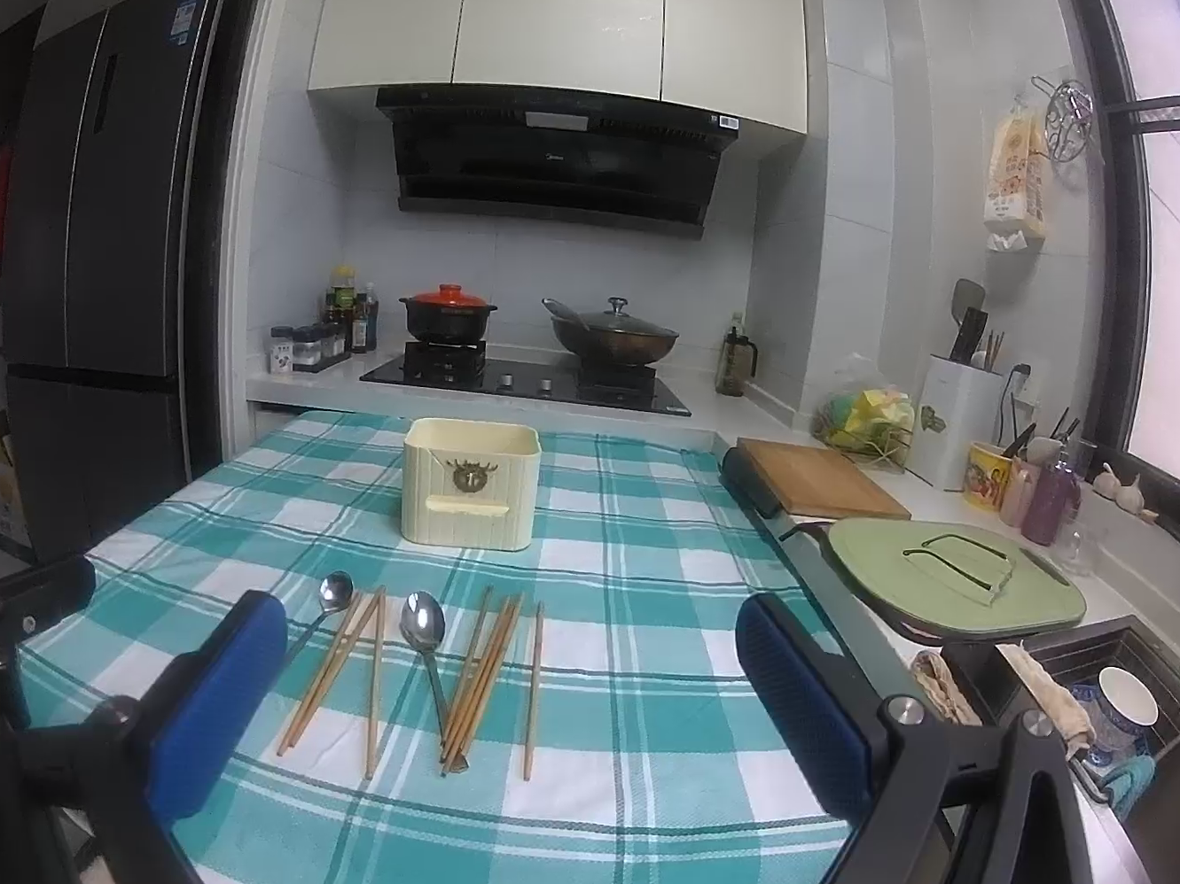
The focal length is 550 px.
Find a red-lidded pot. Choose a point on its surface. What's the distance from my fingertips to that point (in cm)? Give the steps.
Where the fingertips would meet: pixel (513, 582), depth ≈ 12.9 cm
Red-lidded pot: pixel (452, 316), depth ≈ 127.7 cm
Ahead = object depth - fingertip depth = 127.7 - 12.9 = 114.8 cm
Right of the fingertips ≈ -13.5 cm
Down from the fingertips ≈ -31.1 cm
Total distance = √(ahead² + right² + down²) = √(114.8² + (-13.5)² + (-31.1)²) = 119.7 cm
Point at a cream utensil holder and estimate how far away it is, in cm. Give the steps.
Pixel: (472, 476)
Opposite edges: (403, 479), (535, 489)
Size in the image = √((535 - 403)² + (489 - 479)²) = 132 px
True size ≈ 15.1 cm
Depth = focal length × true size / size in the image = 550 × 15.1 / 132 = 62.9 cm
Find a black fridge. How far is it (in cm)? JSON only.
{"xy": [97, 197], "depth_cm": 97.3}
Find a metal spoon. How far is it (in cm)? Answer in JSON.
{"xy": [422, 621], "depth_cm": 46.3}
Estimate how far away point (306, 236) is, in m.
1.297
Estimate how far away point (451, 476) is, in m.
0.613
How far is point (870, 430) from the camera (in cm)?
90.4
